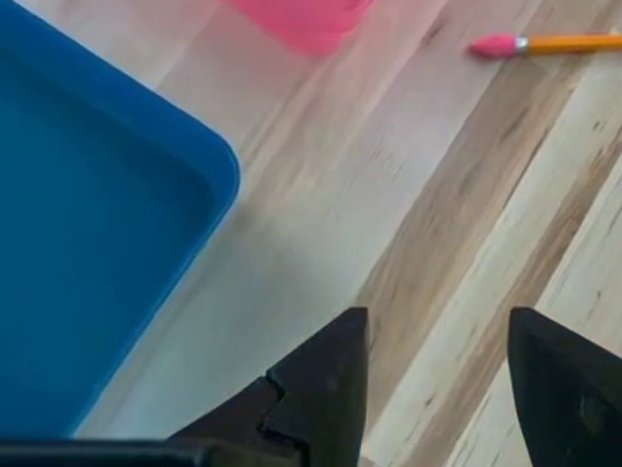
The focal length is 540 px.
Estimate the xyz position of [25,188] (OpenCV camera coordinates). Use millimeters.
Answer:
(-126, -20, 266)

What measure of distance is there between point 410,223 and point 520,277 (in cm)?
6.9

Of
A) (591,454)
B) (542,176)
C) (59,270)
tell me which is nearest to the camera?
(591,454)

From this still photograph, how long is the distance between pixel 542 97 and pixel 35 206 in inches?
10.30

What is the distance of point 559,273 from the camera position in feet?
0.93

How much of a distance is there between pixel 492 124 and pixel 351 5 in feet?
0.32

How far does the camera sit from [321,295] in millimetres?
274

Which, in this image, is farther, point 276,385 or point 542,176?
point 542,176

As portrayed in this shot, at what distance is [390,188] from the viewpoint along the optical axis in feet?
0.92

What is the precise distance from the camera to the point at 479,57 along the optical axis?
28.8 cm

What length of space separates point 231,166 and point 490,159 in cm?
14.9

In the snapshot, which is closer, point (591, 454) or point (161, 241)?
point (591, 454)

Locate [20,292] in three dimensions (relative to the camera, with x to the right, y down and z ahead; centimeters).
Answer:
(-12.7, 2.6, 26.3)

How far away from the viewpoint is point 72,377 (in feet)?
0.86

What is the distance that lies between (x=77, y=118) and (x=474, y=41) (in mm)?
203

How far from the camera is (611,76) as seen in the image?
29.4cm

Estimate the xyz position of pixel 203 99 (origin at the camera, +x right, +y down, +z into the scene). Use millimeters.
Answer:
(-51, -65, 275)

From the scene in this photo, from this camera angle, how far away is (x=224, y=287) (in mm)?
271

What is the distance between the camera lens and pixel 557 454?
7.7 cm

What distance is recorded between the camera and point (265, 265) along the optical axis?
27.3 cm

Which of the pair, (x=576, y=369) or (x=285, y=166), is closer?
(x=576, y=369)

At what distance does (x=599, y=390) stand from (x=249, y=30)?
25.5cm

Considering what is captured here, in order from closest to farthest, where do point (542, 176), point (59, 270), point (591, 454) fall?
point (591, 454), point (59, 270), point (542, 176)
